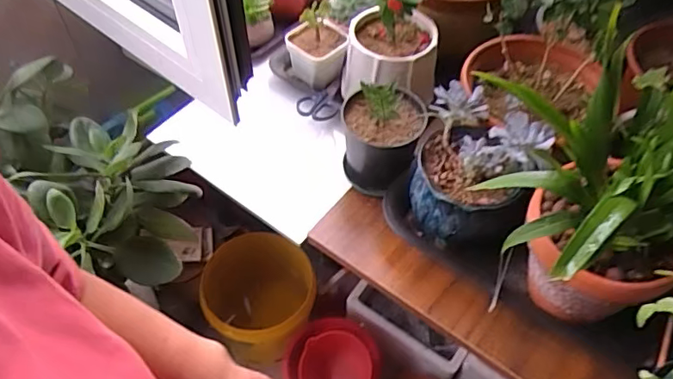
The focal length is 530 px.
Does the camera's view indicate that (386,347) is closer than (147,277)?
No

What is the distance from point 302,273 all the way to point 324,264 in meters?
0.157

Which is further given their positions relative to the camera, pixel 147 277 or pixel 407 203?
pixel 407 203

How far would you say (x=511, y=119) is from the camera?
57.0cm

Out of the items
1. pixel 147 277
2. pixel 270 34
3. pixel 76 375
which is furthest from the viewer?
pixel 270 34

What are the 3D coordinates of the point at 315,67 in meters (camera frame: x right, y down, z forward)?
(-0.032, -0.186, 0.815)

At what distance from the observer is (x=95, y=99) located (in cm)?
105.9

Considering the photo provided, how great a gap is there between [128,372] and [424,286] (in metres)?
0.417

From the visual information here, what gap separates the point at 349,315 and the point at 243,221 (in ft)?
1.105

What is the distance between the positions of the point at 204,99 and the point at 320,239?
0.224 m

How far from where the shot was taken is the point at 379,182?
2.356ft

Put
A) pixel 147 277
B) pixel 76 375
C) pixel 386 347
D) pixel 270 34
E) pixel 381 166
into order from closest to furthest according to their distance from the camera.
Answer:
pixel 76 375
pixel 147 277
pixel 381 166
pixel 270 34
pixel 386 347

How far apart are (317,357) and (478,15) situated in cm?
81.6

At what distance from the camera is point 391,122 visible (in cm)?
68.1

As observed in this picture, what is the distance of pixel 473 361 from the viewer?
3.897 ft

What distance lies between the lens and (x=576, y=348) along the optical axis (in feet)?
1.978

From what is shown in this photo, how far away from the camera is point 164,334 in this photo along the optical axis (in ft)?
1.448

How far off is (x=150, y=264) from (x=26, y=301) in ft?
1.176

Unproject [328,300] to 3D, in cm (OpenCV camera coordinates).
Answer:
(-2.0, 27.6, 133.0)

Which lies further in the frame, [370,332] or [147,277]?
[370,332]

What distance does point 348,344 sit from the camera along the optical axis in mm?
1206

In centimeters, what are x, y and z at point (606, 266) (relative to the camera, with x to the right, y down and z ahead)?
(25.2, 7.2, 49.6)

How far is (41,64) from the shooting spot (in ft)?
2.209
